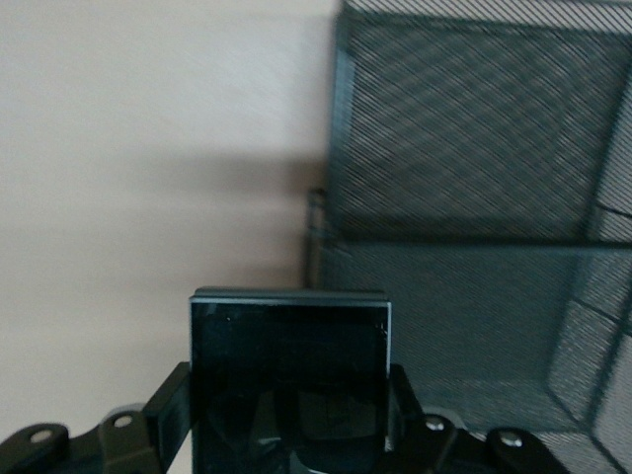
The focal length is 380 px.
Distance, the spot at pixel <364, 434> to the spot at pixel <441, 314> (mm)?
239

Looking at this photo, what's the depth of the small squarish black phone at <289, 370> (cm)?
13.8

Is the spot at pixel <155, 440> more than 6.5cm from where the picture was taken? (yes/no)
Yes.

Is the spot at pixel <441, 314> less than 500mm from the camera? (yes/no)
Yes.

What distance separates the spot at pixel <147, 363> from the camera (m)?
0.354

